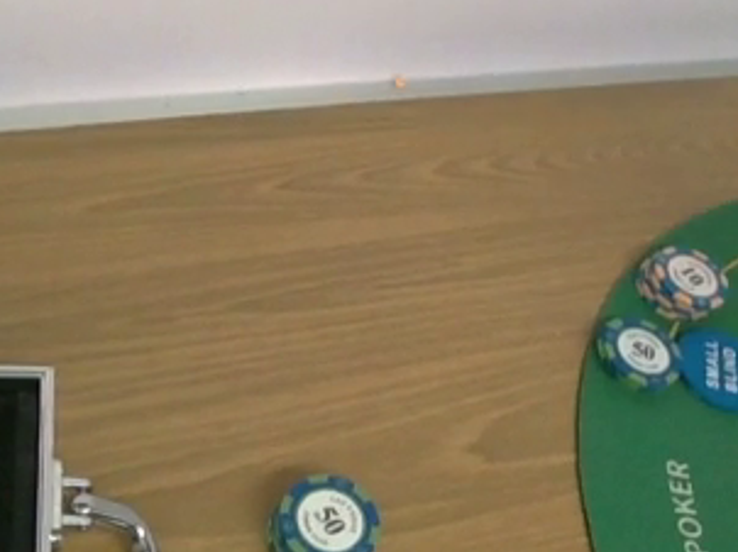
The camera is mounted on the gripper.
### camera to the spot at pixel x=218, y=50 distance pls
Report lengths in cm. Roughly is fine. Tell me briefly.
Roughly 54 cm from the viewpoint.

### When you look at this picture and think about how far things are from the camera, which would you say is nearer, the spot at pixel x=189, y=389 or the spot at pixel x=624, y=128? Tell me briefly.
The spot at pixel x=189, y=389 is closer to the camera.

### Give me the range from the camera to the spot at pixel x=213, y=28. Report lengths in cm. Roughly is fine. Tell me briefly.
Approximately 53 cm.

### The spot at pixel x=624, y=128 to the spot at pixel x=213, y=28, how far, in cm? Roughly is fine. Tell me briefly.
About 26 cm.

